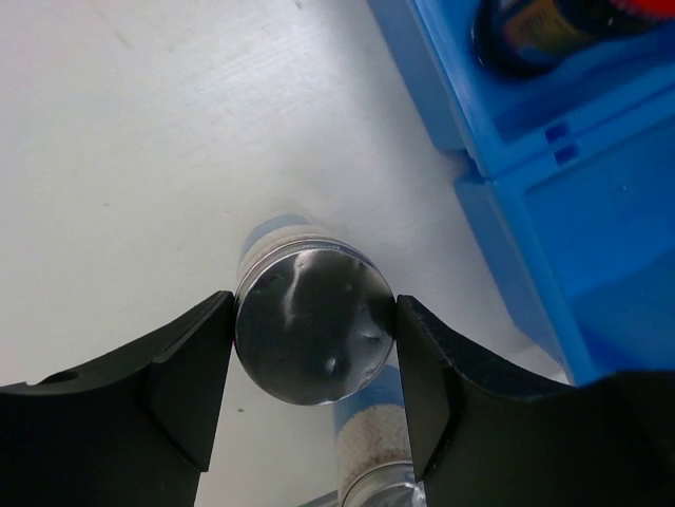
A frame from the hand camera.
Find the distance between pixel (578, 277) and the camera. Measure in metres. A rough figure will do. Leave out the unit. -> 0.32
distance camera pixel (555, 348)
Measure in metres. A rough figure will do. Leave out the unit. -> 0.23
Depth comparison between pixel (459, 82) and pixel (531, 346): which is farther? -> pixel (531, 346)
Find the distance between pixel (407, 21) and the camera. Measure in metres. A rough figure will do. Leave out the unit. -> 0.22
Tell me if pixel (420, 479) is nearer to the camera than 0.25m. -> Yes.
